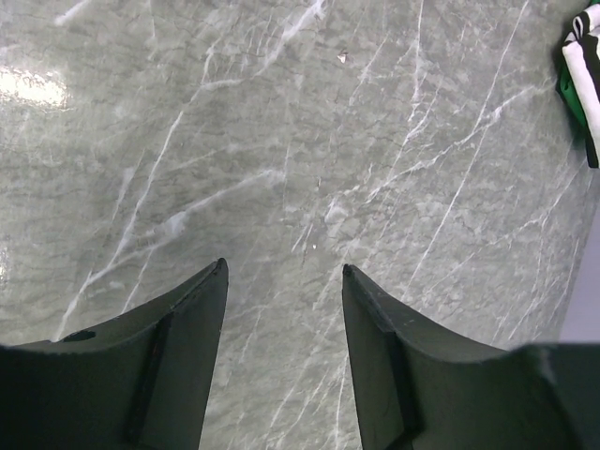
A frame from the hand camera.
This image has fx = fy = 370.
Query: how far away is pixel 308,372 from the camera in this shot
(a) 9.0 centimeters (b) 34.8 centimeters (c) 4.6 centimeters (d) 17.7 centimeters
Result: b
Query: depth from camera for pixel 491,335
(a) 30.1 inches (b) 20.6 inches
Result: b
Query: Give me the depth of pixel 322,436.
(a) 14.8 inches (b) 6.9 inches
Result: a
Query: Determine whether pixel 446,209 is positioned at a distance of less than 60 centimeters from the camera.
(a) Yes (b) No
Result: a
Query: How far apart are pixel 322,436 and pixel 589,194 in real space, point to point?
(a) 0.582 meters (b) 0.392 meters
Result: a
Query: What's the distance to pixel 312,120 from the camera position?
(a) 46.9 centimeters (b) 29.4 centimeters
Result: b
